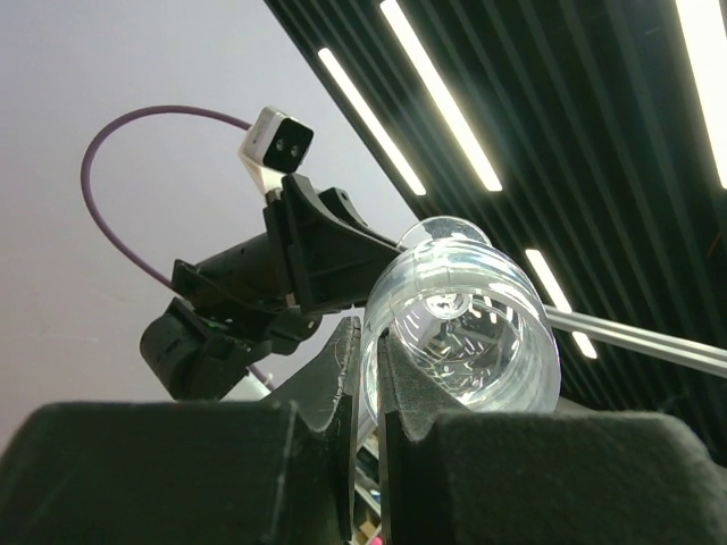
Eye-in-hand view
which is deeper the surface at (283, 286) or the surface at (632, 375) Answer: the surface at (632, 375)
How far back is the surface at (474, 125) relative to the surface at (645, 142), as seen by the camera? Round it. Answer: I'd say 0.6m.
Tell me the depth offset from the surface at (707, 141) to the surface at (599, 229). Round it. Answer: It's 0.7m farther away.
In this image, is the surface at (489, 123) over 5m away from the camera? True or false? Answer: false
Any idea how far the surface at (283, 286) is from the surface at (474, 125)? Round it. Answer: My estimate is 2.4m.
